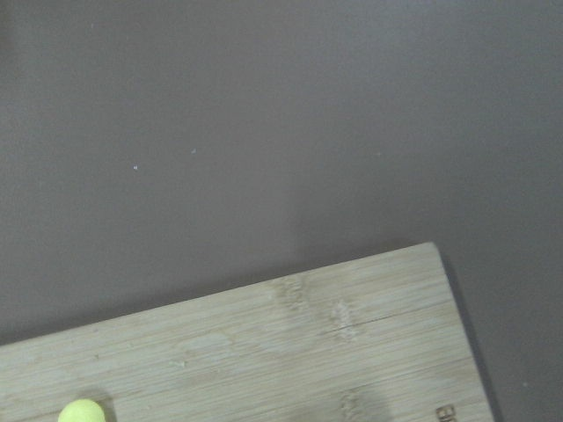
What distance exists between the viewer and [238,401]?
213mm

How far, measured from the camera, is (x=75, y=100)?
0.257m

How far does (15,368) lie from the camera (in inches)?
8.32

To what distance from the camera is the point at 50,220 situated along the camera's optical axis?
0.243 meters

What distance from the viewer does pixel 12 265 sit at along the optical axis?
0.238 meters

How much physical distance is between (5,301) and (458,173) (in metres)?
0.282

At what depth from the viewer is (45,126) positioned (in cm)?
25.3

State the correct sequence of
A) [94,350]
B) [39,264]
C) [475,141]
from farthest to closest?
[475,141] > [39,264] > [94,350]

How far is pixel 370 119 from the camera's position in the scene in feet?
0.862

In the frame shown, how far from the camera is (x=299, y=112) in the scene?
0.262 m

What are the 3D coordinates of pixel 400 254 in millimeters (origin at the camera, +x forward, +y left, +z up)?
(231, -67, -23)

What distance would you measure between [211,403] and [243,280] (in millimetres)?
67

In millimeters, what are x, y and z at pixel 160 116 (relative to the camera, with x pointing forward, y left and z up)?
(258, 76, 61)

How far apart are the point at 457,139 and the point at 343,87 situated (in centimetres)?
8.1

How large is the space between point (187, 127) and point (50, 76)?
9.4 centimetres

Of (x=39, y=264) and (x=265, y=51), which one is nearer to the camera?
(x=39, y=264)

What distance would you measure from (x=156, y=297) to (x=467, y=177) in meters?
0.204

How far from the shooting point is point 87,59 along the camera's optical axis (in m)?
0.263

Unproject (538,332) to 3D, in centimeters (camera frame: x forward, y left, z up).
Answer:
(24.3, -15.3, -7.1)

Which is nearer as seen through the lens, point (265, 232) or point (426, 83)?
point (265, 232)

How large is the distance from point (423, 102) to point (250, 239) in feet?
0.470

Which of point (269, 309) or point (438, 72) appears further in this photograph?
point (438, 72)

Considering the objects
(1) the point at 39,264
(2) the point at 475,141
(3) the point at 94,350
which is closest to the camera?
(3) the point at 94,350
